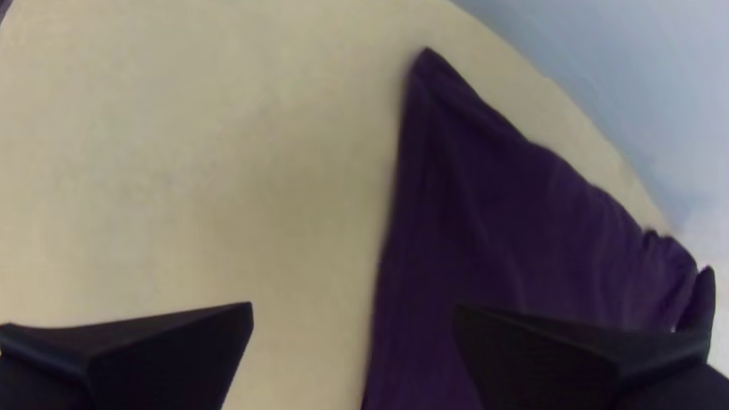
Give me the depth of the point at x=260, y=161.
(A) 336 mm
(B) 181 mm

B

Tell me the distance from the viewpoint to the point at x=557, y=12.
(A) 588 mm
(B) 306 mm
(C) 1130 mm
(D) 159 mm

B

how far the point at x=463, y=137 from the point at x=411, y=71
(A) 56 mm
(B) 206 mm
(C) 108 mm

A

how far away is the point at x=311, y=32 from the point at x=260, y=161
(A) 208 mm
(B) 325 mm
(C) 86 mm
(D) 134 mm

C

Depth check: which is nearer the camera, the point at x=259, y=322 or the point at x=463, y=137?
(A) the point at x=259, y=322
(B) the point at x=463, y=137

A

Is the point at x=311, y=32 more distant from the camera than 100 mm?
(A) Yes
(B) No

A

What is the depth value of the point at x=468, y=46?
(A) 230 mm
(B) 90 mm
(C) 366 mm
(D) 144 mm

A

Say the depth of the point at x=411, y=71.
(A) 421 mm
(B) 836 mm
(C) 212 mm
(D) 107 mm

C

